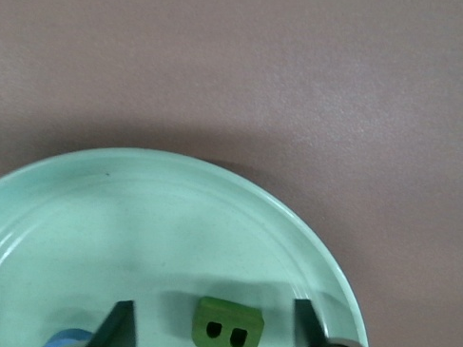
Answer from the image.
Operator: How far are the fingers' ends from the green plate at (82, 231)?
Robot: Roughly 6.9 cm.
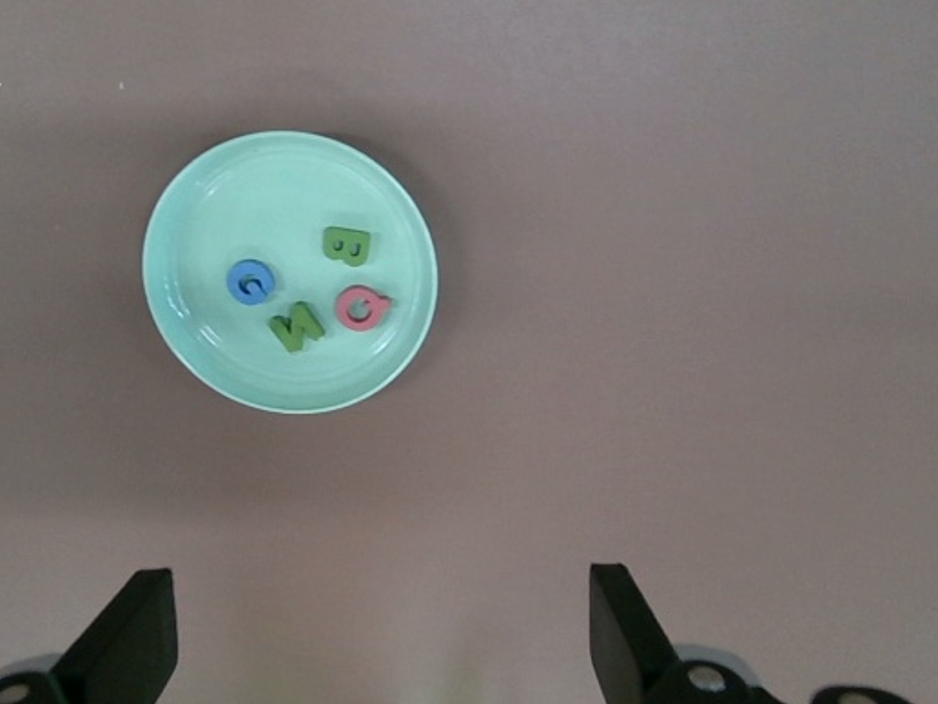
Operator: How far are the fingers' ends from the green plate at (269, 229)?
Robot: Roughly 35.6 cm.
